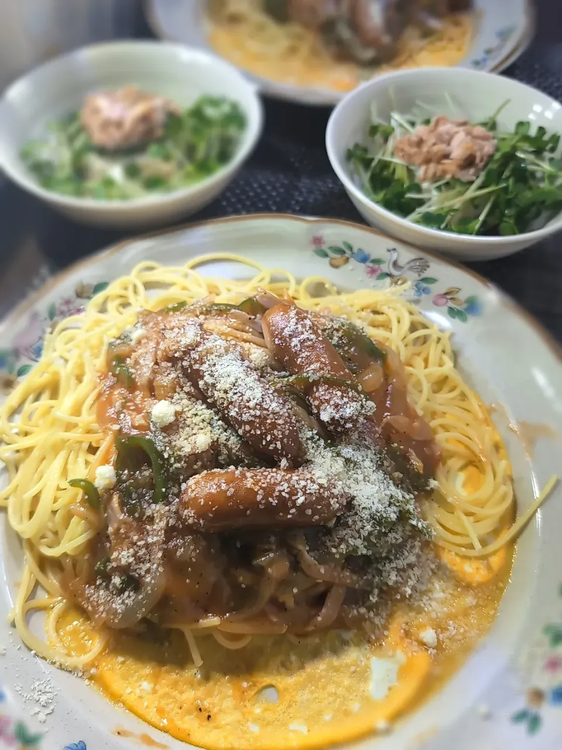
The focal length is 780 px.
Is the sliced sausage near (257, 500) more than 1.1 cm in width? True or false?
true
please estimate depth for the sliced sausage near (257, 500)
30.3 cm
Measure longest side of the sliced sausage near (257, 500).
6.5 cm
